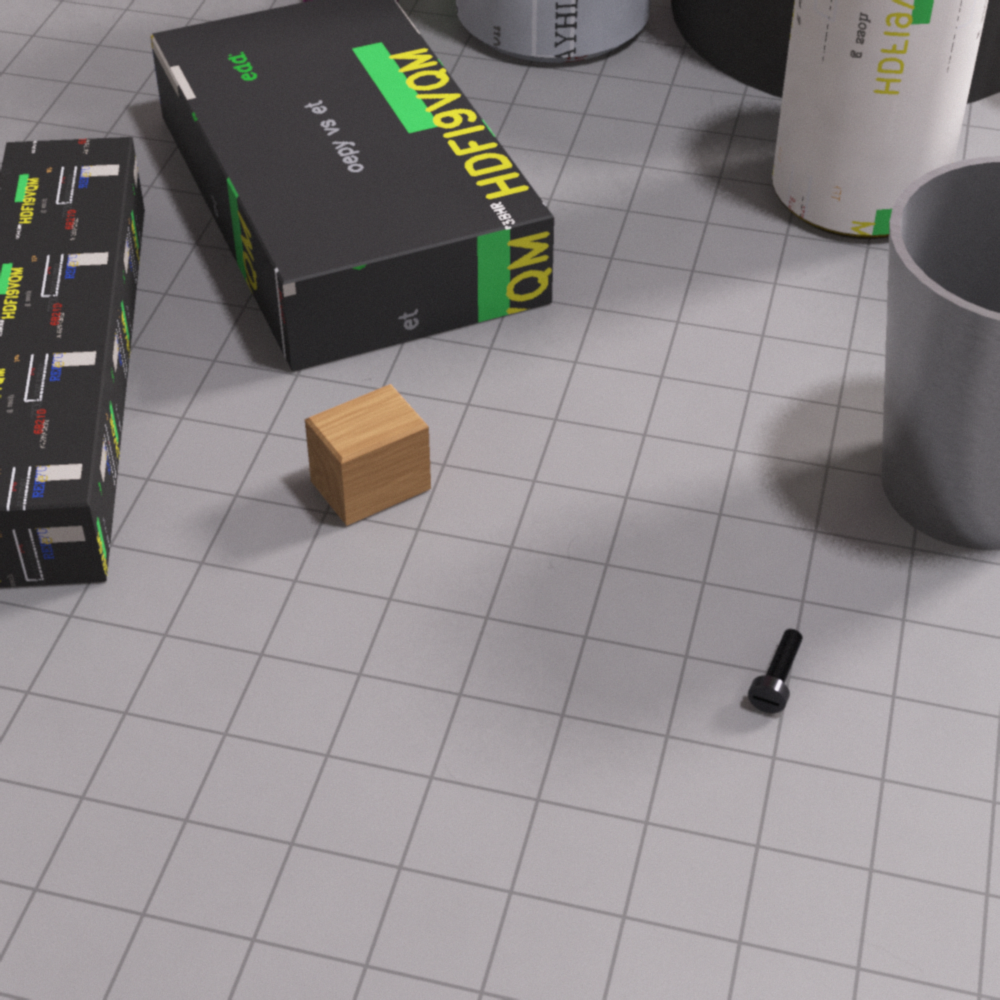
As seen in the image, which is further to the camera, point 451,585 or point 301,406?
point 301,406

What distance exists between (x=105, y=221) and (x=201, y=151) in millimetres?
60

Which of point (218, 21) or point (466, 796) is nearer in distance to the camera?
point (466, 796)

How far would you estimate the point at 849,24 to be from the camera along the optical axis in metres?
0.616

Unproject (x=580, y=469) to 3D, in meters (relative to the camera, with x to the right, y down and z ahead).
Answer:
(0.026, -0.010, 0.589)

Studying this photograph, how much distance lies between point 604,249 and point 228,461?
0.561ft

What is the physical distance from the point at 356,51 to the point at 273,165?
8.0 centimetres

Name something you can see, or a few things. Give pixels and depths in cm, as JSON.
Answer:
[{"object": "box", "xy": [64, 351], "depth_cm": 57.8}, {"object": "block", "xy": [368, 454], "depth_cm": 55.5}]

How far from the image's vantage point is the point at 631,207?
69.1cm

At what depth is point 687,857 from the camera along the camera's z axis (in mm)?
484

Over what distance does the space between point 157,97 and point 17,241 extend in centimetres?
14.9

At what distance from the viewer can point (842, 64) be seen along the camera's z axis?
2.056 ft

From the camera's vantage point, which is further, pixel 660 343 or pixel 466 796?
pixel 660 343

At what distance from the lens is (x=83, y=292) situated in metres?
0.599

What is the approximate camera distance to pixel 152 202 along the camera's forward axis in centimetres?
69.3

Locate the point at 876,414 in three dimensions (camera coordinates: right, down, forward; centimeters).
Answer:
(12.6, -2.9, 60.8)

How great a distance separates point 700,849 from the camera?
1.593 feet

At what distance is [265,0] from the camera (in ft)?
2.624
